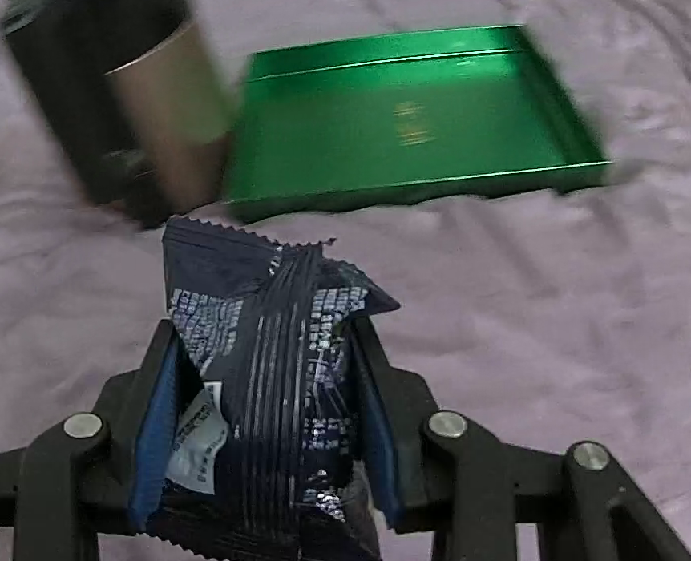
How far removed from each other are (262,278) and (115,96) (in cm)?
24.4

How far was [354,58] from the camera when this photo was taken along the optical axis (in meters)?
0.475

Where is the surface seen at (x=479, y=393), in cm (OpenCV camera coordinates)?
(7.3, 6.2, 25.6)

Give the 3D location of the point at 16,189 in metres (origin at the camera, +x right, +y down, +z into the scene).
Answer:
(-0.314, -0.079, 0.394)

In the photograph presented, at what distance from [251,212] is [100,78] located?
0.143 meters

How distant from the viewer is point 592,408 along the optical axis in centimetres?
24.5

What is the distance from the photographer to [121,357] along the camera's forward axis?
0.283m

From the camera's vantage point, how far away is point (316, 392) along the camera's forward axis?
0.314ft

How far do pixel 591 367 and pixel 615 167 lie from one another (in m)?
0.182

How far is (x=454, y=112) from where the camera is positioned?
0.422m

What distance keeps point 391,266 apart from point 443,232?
45 millimetres

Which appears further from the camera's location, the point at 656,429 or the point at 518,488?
the point at 656,429

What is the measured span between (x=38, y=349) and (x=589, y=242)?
0.379 m

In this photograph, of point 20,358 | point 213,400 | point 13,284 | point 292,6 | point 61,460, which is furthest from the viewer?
point 292,6

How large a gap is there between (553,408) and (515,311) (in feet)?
0.210

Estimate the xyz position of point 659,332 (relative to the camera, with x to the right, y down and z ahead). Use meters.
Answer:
(0.198, 0.040, 0.264)

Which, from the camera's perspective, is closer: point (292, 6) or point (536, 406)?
point (536, 406)

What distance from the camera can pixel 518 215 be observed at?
0.327 metres

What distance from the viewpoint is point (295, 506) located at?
0.299 feet

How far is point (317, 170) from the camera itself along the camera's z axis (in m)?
0.398

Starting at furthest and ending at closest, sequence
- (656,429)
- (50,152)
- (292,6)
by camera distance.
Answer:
(292,6), (50,152), (656,429)

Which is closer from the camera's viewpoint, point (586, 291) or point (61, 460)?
point (61, 460)

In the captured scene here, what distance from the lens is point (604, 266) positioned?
0.297m
